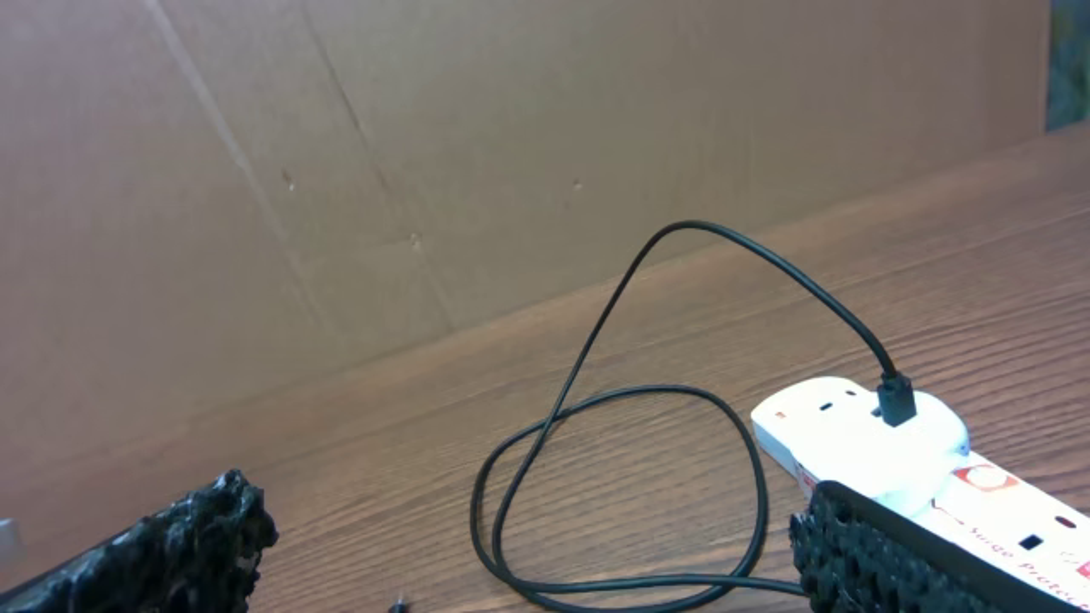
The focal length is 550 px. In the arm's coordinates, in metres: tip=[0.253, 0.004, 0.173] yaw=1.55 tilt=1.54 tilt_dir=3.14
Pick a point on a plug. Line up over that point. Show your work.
Plug: at (894, 389)
Spot straight below the gripper: below the picture
Offset right in the picture ≈ 0.121 m
Offset up in the picture ≈ 0.131 m
Picture right, in the arm's axes = (cos(yaw), sin(yaw)) = (cos(1.55), sin(1.55)) = (0.021, 1.000)
Picture up, in the arm's axes = (-sin(yaw), cos(yaw)) = (-1.000, 0.021)
Move = offset right * picture right + offset up * picture up = 0.121 * (0.021, 1.000) + 0.131 * (-1.000, 0.021) = (-0.128, 0.124) m
Target = tip + move = (0.253, 0.004) + (-0.128, 0.124) = (0.125, 0.128) m
Length of the move = sqrt((-0.128)^2 + 0.124^2) = 0.178 m
Lined up before the move (within 0.02 m)? 0.178 >= 0.02, so no
